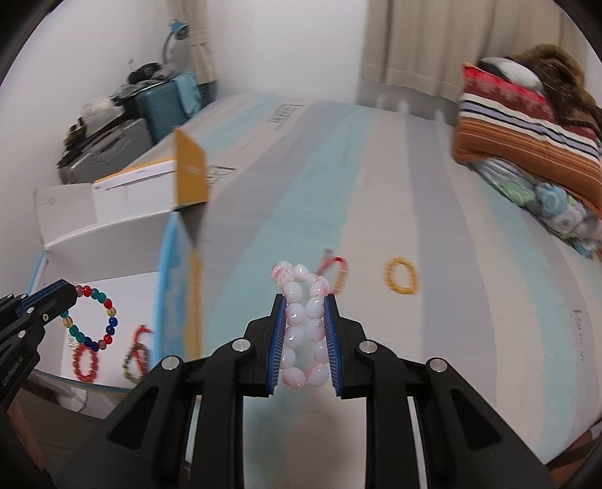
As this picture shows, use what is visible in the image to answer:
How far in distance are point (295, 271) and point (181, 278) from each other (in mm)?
204

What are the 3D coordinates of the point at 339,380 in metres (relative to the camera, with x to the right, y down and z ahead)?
(0.010, 0.043, 0.065)

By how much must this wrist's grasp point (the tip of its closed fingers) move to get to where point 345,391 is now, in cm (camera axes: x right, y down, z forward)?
(1.1, 1.0, -6.7)

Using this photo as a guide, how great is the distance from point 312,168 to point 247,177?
170 millimetres

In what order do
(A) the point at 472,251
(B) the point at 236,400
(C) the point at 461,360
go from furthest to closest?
(A) the point at 472,251
(C) the point at 461,360
(B) the point at 236,400

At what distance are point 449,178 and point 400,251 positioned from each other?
0.41m

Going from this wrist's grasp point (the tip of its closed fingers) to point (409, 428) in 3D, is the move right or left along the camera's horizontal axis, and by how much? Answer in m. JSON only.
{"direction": "right", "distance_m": 0.024}

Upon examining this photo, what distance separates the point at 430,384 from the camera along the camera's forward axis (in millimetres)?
56

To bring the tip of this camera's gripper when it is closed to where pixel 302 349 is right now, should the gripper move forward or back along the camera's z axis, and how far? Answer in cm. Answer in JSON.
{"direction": "back", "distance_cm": 2.1}

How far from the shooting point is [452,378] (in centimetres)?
5.4

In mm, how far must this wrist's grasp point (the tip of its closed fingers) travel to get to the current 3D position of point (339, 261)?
244

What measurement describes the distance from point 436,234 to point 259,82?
114.1cm

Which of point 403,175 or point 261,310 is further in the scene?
point 403,175

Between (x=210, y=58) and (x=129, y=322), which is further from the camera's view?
(x=210, y=58)

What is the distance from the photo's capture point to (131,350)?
0.788 feet

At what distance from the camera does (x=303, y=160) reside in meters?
0.61

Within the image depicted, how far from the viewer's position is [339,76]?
895mm

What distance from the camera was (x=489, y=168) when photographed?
59.3 centimetres

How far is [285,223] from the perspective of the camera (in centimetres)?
43.1

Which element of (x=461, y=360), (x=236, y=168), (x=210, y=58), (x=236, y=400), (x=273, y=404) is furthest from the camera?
(x=210, y=58)

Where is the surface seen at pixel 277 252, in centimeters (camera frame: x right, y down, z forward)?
(-5.1, 1.2, 37.9)

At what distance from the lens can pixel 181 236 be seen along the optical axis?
0.907 ft

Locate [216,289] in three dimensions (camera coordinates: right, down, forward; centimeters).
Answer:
(-13.8, 6.7, 32.5)

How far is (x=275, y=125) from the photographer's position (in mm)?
805

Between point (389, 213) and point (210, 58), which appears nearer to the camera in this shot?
point (389, 213)

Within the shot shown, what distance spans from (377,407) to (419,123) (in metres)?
1.11

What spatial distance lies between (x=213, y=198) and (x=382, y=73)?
0.87 meters
